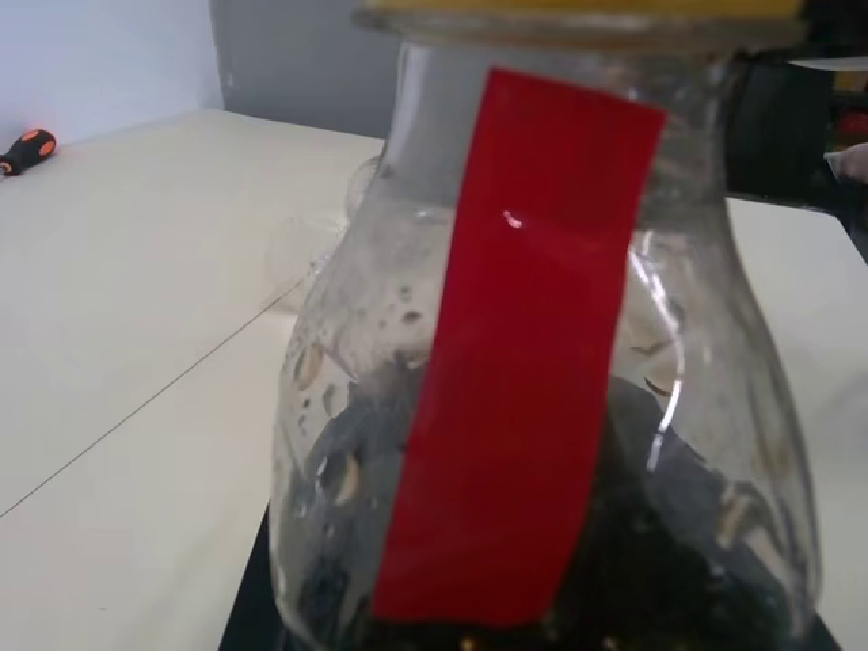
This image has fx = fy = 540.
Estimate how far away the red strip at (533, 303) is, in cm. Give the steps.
Real size ≈ 7.0 cm
Opposite edges: (465, 621), (580, 88)
Size in the image = √((580 - 465)² + (621 - 88)²) = 545 px
Depth = focal length × real size / size in the image = 540 × 7.0 / 545 = 6.9 cm
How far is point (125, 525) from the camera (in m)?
0.204
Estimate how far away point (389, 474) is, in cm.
7.1
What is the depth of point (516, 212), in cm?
7.1
